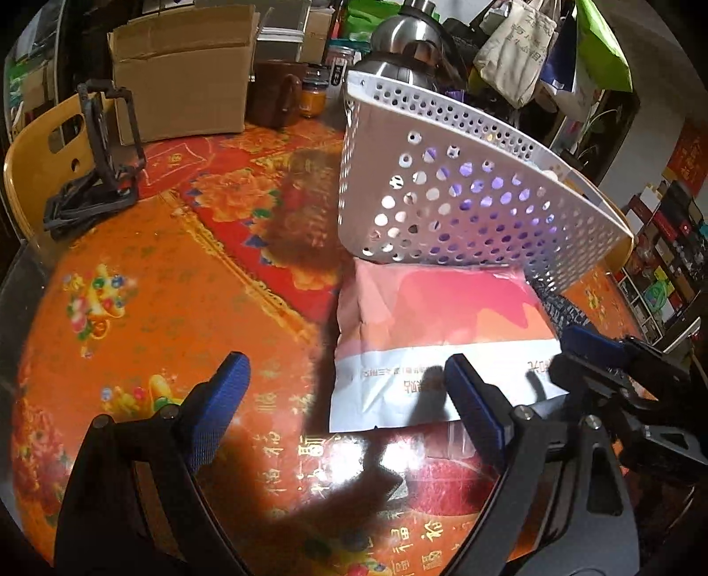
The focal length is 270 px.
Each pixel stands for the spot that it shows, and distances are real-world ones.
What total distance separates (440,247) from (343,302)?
0.264 feet

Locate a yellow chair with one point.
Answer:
[35,155]

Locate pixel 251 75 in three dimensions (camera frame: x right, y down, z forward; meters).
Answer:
(-0.148, -0.317, 0.314)

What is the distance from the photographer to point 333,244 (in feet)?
0.74

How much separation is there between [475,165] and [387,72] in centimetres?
32.5

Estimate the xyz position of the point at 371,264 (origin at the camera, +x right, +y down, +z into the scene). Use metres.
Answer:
(0.017, -0.011, 0.187)

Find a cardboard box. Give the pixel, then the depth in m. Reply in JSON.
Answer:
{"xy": [181, 75], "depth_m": 0.232}

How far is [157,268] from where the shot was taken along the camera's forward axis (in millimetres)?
169

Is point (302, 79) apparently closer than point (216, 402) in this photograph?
No

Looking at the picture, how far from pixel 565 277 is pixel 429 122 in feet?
0.72

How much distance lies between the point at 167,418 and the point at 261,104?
1.423 ft

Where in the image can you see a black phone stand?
(102, 150)

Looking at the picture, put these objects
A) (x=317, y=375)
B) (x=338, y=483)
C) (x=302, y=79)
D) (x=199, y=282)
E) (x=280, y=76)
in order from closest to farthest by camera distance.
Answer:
(x=338, y=483) → (x=317, y=375) → (x=199, y=282) → (x=280, y=76) → (x=302, y=79)

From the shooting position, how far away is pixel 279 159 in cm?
30.5

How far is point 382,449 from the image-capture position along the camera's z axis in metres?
0.13

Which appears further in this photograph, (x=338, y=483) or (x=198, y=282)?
(x=198, y=282)

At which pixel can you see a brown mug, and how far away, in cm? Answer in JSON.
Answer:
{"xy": [278, 92], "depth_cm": 33.0}

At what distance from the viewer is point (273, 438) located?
0.12m

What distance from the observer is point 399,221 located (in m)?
0.17

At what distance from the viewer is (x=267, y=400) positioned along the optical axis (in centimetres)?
13.5

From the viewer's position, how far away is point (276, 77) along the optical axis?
1.026 ft

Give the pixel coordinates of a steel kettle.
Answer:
(407, 40)

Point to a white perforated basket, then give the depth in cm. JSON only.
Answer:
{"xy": [460, 195], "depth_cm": 14.8}
